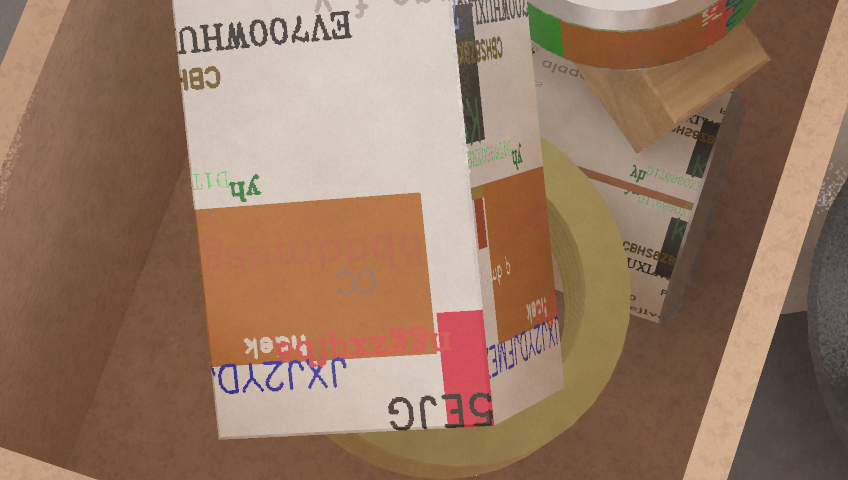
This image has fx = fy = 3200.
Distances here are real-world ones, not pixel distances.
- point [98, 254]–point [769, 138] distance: 22.5 cm
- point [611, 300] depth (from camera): 90.5 cm
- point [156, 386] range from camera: 98.6 cm
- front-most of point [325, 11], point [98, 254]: point [325, 11]
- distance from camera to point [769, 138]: 101.3 cm
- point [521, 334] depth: 82.4 cm
